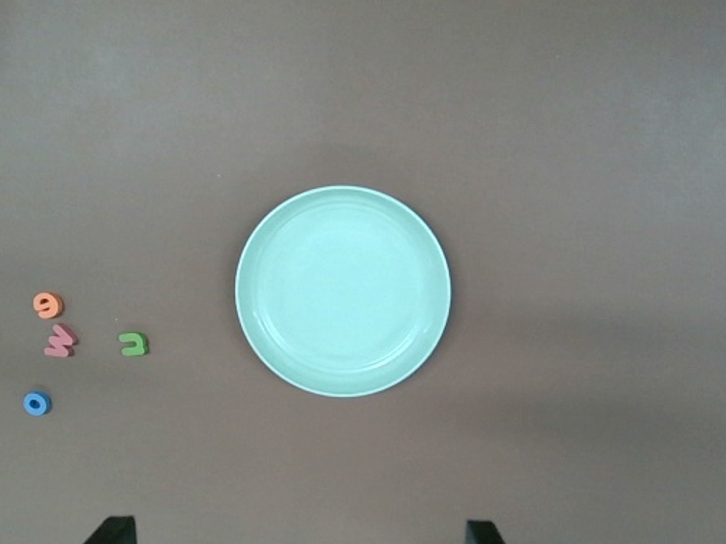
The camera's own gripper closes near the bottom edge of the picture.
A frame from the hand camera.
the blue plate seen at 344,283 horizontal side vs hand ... right
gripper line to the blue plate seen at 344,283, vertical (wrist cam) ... up by 0.060 m
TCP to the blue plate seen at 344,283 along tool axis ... 0.378 m
